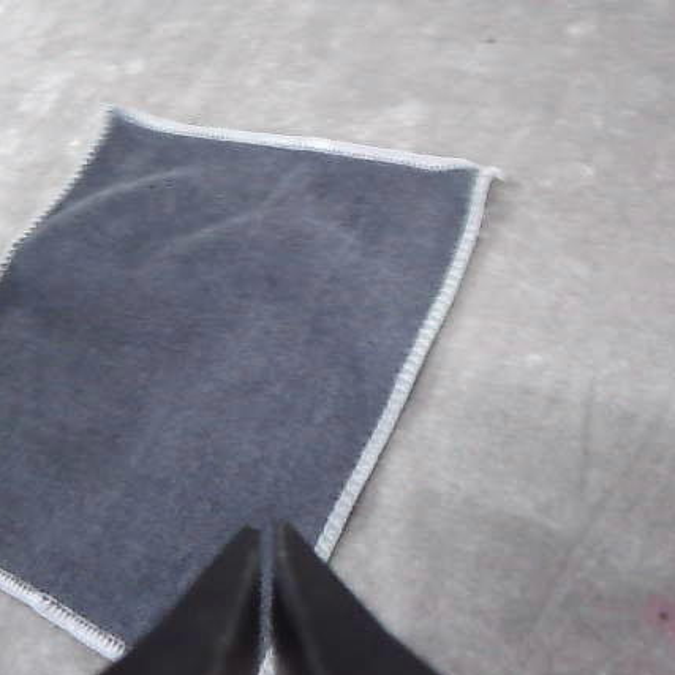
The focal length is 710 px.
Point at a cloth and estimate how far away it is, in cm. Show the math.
Pixel: (174, 346)
Edges: (23, 601), (316, 139)
Span in pixels = √((316 − 23)² + (601 − 139)²) = 547 px
True span ≈ 25.0 cm
Depth = focal length × true span / span in pixels = 710 × 25.0 / 547 = 32.4 cm
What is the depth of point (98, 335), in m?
0.333
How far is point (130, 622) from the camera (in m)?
0.255
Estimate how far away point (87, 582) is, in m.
0.269
